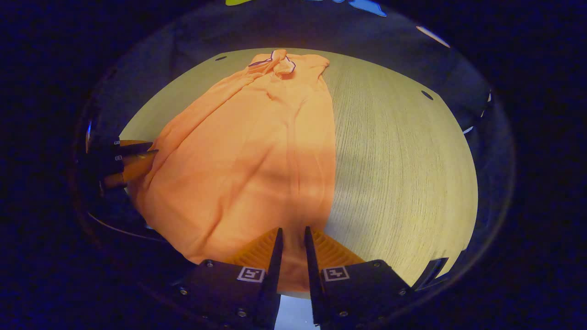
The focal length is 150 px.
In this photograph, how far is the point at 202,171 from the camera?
0.488ft

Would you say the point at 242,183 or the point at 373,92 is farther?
the point at 373,92

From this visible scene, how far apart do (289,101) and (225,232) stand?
215 millimetres

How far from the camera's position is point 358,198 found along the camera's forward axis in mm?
143

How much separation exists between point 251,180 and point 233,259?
0.297 feet

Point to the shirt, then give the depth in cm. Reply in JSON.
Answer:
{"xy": [247, 151], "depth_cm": 16.2}

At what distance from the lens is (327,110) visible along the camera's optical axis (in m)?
0.199

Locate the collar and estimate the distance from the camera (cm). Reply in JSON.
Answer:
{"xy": [279, 62], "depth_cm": 26.7}

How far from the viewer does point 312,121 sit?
187 millimetres

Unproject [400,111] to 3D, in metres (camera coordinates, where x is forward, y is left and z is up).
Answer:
(0.213, -0.208, 0.128)

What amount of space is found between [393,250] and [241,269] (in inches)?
6.09

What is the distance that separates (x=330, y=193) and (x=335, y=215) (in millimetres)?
27

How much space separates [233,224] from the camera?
127mm

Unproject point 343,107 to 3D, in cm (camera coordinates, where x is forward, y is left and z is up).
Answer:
(20.7, -7.8, 11.2)

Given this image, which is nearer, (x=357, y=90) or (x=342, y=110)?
(x=342, y=110)

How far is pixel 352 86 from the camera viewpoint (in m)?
0.244

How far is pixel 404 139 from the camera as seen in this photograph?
0.180 metres

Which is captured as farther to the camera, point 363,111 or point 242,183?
point 363,111

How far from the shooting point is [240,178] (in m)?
0.148
